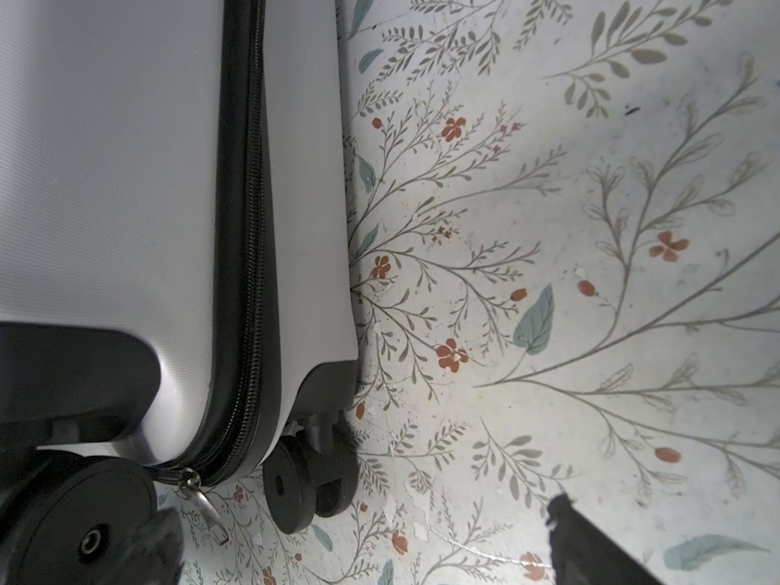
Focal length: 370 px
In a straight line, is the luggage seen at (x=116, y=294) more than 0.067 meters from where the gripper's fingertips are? yes
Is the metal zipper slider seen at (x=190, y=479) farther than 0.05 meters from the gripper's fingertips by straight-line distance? yes
